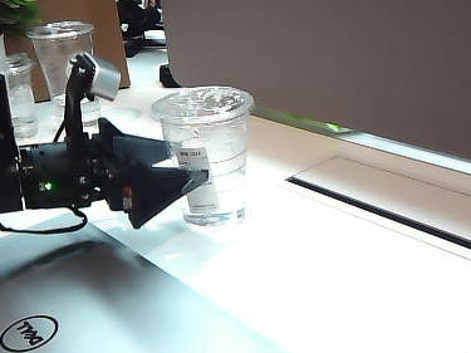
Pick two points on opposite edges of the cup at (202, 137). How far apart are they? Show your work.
Real span ~ 13.4 cm
Endpoints: (202, 87), (202, 225)
Apparent span = 225 - 87 = 138 px
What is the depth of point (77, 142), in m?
0.478
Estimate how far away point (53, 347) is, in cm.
39.6
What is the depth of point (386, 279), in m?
0.468
